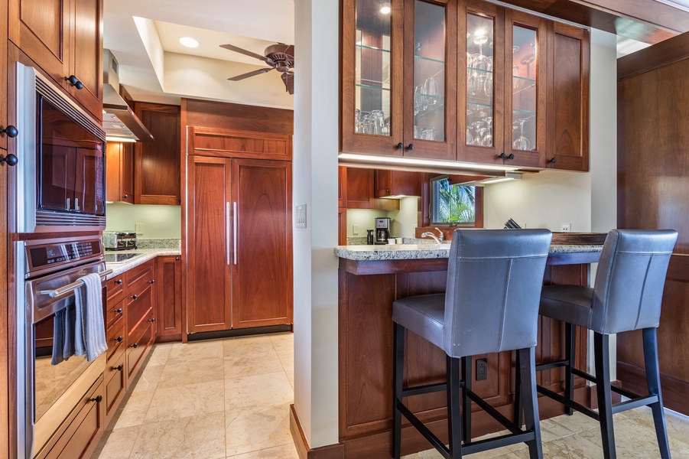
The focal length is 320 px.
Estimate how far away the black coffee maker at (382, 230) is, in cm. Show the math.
Endpoints: (382, 217), (382, 244)
Actual size ≈ 36.5 cm
Size in the image = 244 - 217 = 27 px
Depth = focal length × actual size / size in the image = 320 × 36.5 / 27 = 432.6 cm
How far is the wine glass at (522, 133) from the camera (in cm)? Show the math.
Endpoints: (523, 118), (523, 150)
Actual size ≈ 20.0 cm
Size in the image = 150 - 118 = 32 px
Depth = focal length × actual size / size in the image = 320 × 20.0 / 32 = 200.0 cm
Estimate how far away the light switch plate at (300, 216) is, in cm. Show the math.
Endpoints: (300, 204), (300, 228)
Actual size ≈ 12.9 cm
Size in the image = 228 - 204 = 24 px
Depth = focal length × actual size / size in the image = 320 × 12.9 / 24 = 172.0 cm
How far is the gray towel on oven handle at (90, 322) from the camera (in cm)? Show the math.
Endpoints: (84, 275), (92, 361)
Actual size ≈ 36.5 cm
Size in the image = √((92 - 84)² + (361 - 275)²) = 86 px
Depth = focal length × actual size / size in the image = 320 × 36.5 / 86 = 135.8 cm
